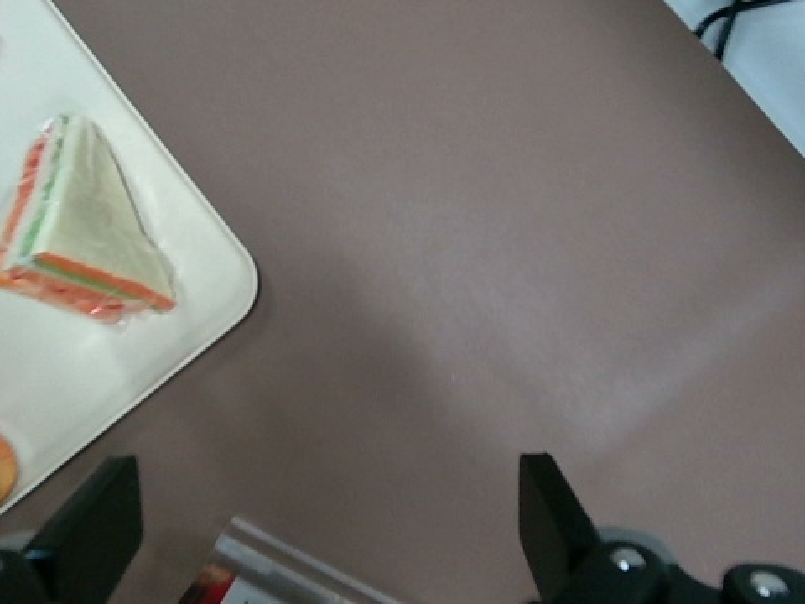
What 3D move, in the hand's own frame, puts the fingertips on the tray at (210,257)? I need it in inches. Answer in JSON. Positive means right and down and forward.
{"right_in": -4.1, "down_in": -0.2, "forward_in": 11.3}
